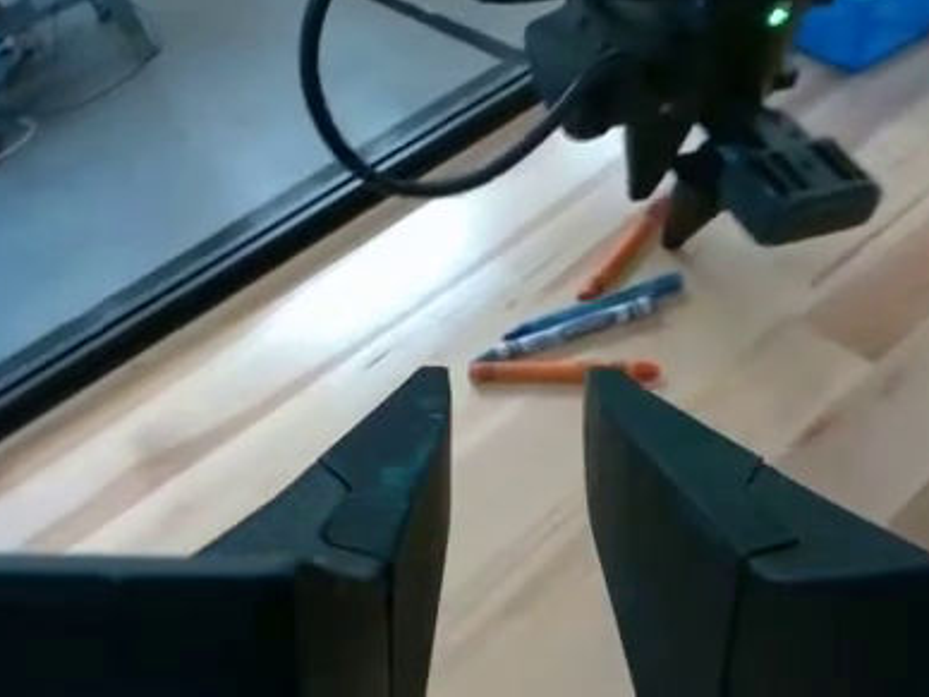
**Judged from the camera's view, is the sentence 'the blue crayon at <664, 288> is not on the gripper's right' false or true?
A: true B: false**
B

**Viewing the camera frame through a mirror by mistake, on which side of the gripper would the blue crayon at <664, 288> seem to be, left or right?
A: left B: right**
A

